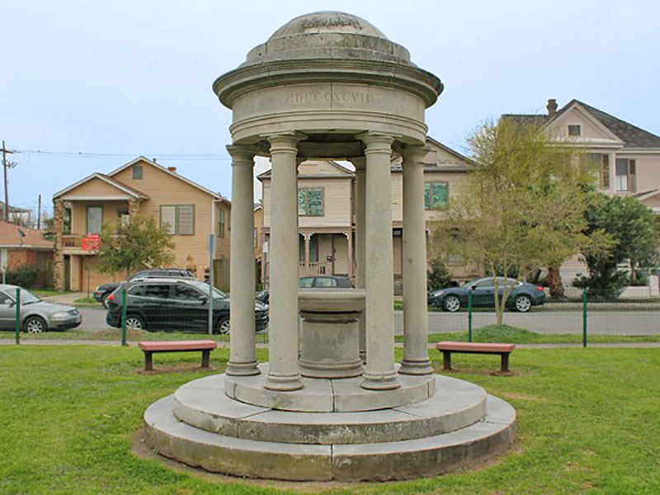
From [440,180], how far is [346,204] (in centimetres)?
570

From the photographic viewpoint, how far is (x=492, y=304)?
28.2 metres

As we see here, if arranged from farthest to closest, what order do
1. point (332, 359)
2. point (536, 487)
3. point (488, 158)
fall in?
point (488, 158) → point (332, 359) → point (536, 487)

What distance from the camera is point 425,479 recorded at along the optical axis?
6500 millimetres

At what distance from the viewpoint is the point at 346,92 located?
798 centimetres

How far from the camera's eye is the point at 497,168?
94.4 ft

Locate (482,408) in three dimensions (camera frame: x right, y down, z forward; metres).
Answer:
(1.83, 1.94, 8.10)

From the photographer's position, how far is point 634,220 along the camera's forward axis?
103ft

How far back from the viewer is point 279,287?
7.95 meters

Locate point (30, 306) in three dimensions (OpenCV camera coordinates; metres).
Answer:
(-8.82, 1.74, 19.86)

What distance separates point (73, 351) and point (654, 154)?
39.7 meters

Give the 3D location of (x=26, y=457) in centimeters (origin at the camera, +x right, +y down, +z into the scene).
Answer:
(-320, 222, 711)

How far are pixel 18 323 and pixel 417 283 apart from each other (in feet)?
39.6

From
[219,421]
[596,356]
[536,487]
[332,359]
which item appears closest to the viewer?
[536,487]

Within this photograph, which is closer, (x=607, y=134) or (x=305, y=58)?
(x=305, y=58)

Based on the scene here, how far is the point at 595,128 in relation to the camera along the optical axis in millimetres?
41625

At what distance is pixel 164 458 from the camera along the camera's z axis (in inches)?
285

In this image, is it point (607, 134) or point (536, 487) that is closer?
point (536, 487)

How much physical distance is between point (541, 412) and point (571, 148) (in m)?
25.8

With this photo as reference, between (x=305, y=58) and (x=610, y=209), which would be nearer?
(x=305, y=58)

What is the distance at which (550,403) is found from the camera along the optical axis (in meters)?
9.85

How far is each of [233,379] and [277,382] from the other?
3.51 feet

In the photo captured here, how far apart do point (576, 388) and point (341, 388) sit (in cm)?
496
